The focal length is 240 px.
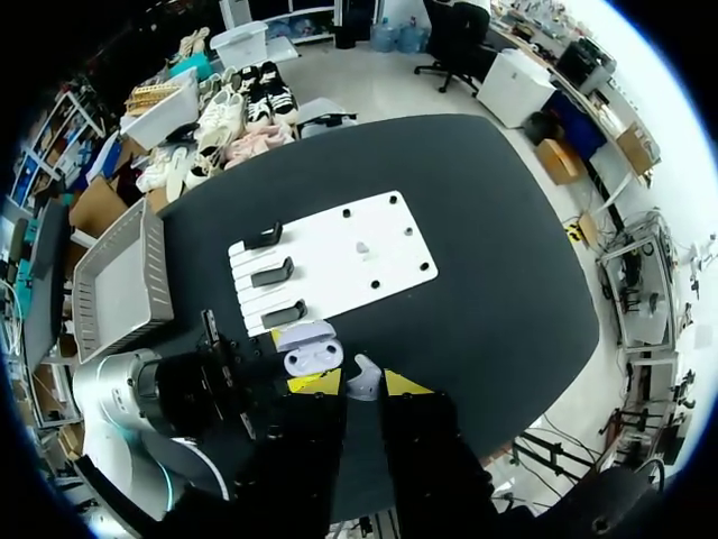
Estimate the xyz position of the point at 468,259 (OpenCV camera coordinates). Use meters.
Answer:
(0.174, -0.037, 0.368)

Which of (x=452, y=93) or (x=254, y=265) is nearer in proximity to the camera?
(x=254, y=265)

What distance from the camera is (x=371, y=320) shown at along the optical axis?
337 mm

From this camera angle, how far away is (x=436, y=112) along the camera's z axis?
57.44 inches

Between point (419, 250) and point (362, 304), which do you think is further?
point (419, 250)

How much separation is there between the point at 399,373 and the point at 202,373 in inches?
10.17

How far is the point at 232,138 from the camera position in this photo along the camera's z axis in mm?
627

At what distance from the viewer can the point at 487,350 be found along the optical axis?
1.112 ft

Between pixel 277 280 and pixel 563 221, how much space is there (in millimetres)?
2024

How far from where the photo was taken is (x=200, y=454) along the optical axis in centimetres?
25.7

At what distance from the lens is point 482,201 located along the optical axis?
0.397 m

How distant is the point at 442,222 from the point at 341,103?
1.651 metres

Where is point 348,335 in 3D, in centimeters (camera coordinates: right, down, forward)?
(-2.2, 7.6, 33.1)

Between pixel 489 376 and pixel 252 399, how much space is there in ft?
1.141

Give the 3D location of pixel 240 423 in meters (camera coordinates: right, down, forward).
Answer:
(-0.116, 0.134, 0.172)

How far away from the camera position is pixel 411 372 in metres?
0.325

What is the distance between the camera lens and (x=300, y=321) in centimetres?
32.2

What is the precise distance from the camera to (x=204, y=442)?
10.58 inches

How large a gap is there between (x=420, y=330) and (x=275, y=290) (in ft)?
0.724

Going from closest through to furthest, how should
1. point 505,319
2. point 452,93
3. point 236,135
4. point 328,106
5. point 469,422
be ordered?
point 469,422, point 505,319, point 236,135, point 328,106, point 452,93

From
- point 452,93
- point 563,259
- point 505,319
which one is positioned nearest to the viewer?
point 505,319

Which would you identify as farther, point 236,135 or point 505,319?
point 236,135

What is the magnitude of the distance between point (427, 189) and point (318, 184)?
0.195 meters
